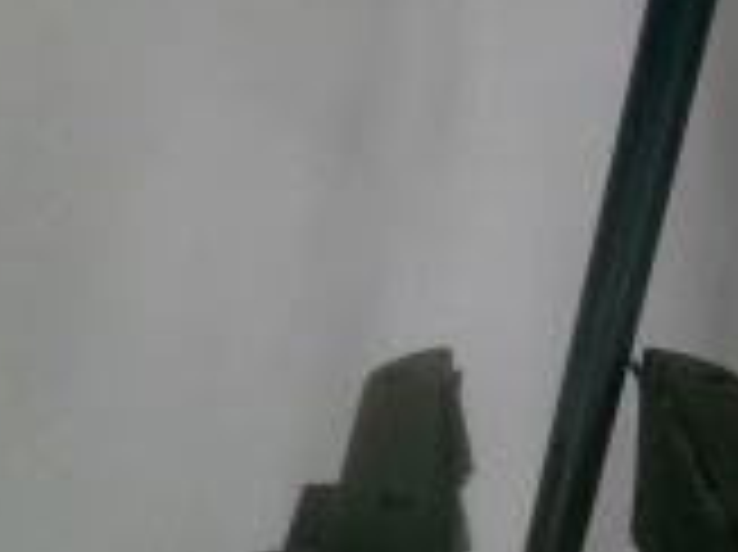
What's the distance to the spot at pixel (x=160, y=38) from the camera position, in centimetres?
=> 21.8
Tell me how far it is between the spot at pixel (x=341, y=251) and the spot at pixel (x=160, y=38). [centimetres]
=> 6.3
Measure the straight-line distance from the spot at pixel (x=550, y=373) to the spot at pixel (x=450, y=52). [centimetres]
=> 7.1
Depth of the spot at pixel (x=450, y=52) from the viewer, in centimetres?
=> 20.6
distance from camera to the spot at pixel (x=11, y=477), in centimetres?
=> 19.4
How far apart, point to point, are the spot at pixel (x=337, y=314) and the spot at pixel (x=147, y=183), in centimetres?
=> 5.0
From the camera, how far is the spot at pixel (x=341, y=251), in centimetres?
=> 19.7
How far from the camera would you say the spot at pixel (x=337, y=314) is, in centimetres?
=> 19.3
